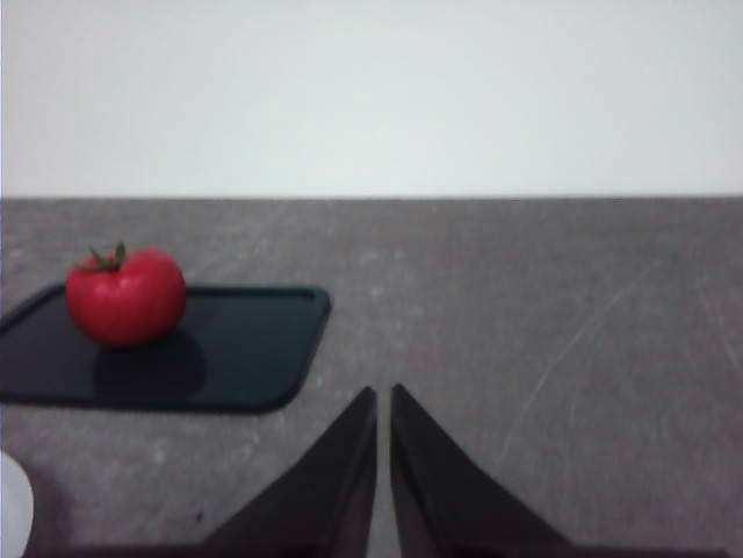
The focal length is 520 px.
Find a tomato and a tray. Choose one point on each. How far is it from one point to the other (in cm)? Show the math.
Tomato: pixel (125, 297), depth ≈ 36.9 cm
Tray: pixel (257, 350), depth ≈ 39.2 cm
Difference in the image plane ≈ 9.5 cm
Depth difference = 39.2 − 36.9 = 2.3 cm
Total distance = √(difference in the image plane² + depth difference²) = √(9.5² + 2.3²) = 9.8 cm
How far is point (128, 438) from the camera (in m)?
0.318
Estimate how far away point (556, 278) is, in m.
0.489
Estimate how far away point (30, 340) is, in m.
0.417
